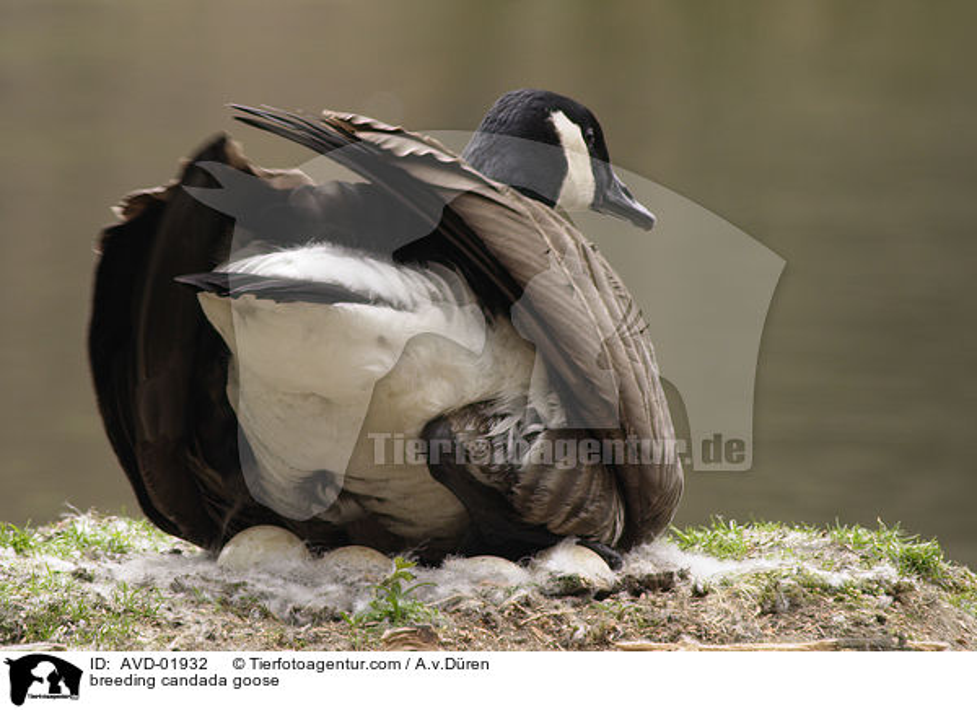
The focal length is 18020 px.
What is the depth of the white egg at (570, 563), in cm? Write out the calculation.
Edge pixels: (533, 567), (616, 573)
Real size: about 6.3 cm
Apparent size = sqrt((616 - 533)^2 + (573 - 567)^2) = 83 px
Depth = focal length * real size / apparent size = 18020 * 6.3 / 83 = 1367.8 cm
